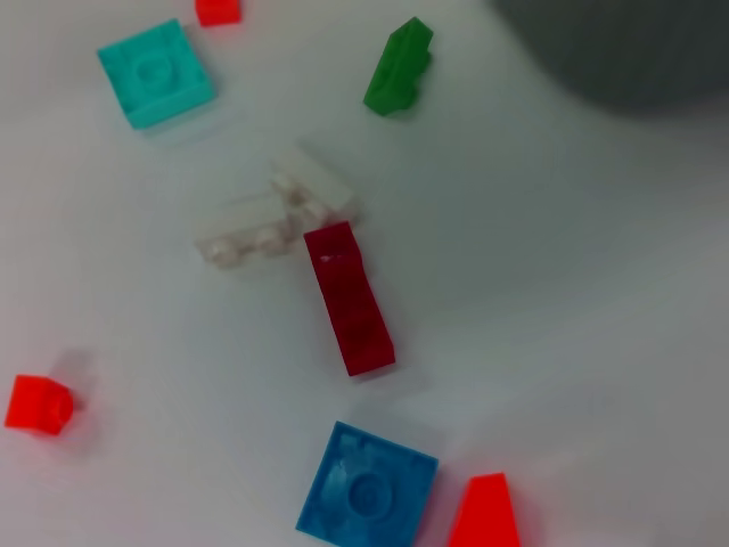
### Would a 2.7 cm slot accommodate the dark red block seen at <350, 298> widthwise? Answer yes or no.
Yes.

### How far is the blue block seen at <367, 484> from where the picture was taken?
20 cm.

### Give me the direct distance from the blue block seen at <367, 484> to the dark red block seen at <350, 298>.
6 cm.

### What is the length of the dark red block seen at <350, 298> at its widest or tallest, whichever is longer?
5 cm.

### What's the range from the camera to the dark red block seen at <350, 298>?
22 cm.

